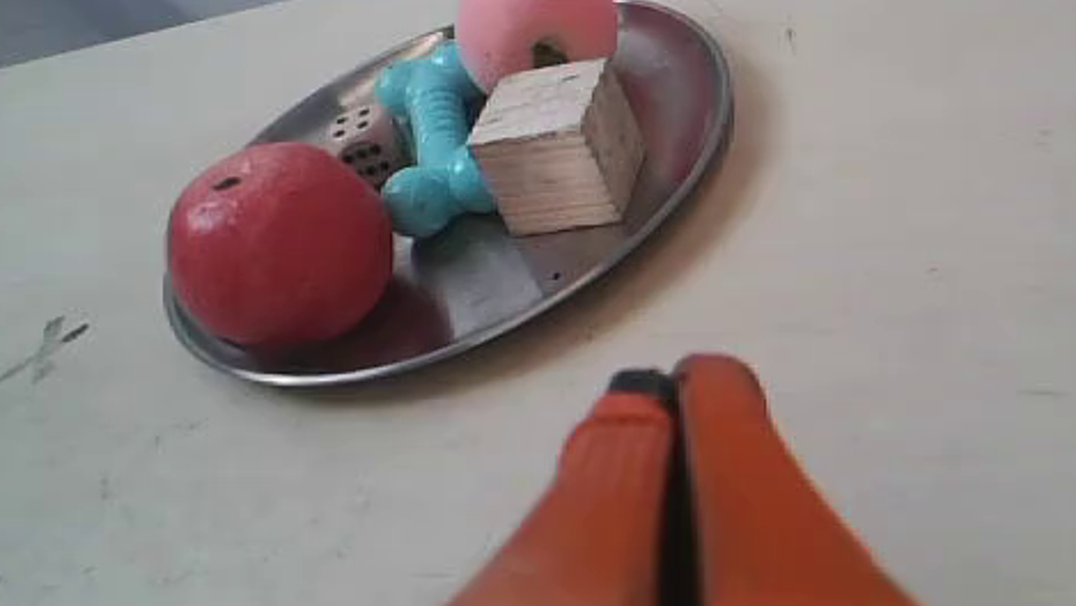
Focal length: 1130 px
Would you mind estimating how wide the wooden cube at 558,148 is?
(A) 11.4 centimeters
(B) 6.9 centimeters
B
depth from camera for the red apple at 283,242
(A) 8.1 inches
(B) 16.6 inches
B
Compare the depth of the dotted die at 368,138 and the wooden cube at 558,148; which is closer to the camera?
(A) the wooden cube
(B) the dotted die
A
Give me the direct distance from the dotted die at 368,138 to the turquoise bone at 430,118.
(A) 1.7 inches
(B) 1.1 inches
A
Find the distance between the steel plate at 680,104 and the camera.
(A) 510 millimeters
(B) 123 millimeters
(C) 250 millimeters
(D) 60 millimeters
A
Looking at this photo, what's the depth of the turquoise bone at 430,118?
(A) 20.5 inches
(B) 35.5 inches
A
